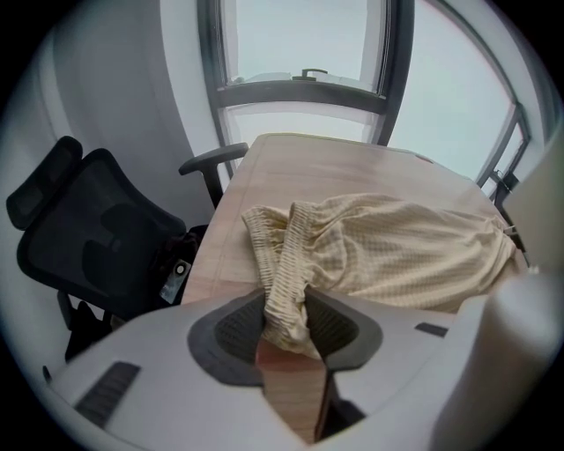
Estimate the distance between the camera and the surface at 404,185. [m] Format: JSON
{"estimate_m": 0.227}
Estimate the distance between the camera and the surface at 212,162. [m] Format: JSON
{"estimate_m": 0.343}
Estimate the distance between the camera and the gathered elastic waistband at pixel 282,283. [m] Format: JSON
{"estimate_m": 0.113}
